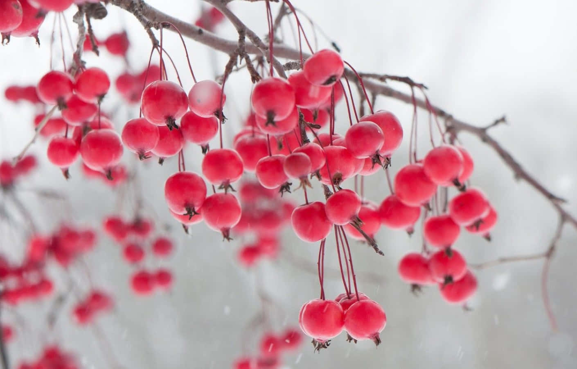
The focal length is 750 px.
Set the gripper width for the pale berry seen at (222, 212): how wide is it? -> About 0.5 inches.
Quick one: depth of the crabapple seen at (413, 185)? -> About 8.8 inches.
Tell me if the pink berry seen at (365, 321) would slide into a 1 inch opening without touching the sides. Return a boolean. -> True
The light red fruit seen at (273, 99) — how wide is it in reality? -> About 0.4 inches.
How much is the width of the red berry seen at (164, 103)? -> About 0.5 inches.
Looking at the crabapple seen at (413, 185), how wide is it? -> About 0.5 inches.
